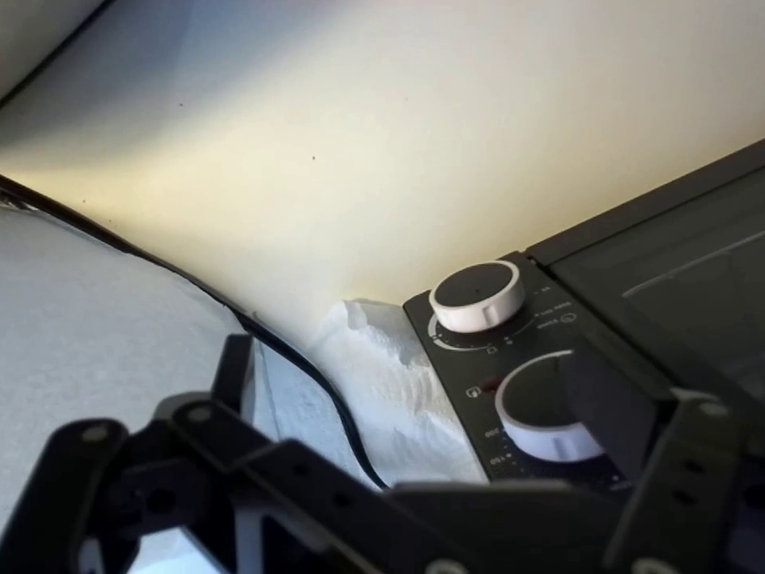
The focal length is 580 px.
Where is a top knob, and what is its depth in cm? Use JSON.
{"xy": [478, 297], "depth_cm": 25.6}
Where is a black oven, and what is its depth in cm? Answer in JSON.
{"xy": [669, 281], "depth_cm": 25.1}
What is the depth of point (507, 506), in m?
0.092
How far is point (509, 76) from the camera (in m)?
0.301
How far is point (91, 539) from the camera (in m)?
0.084
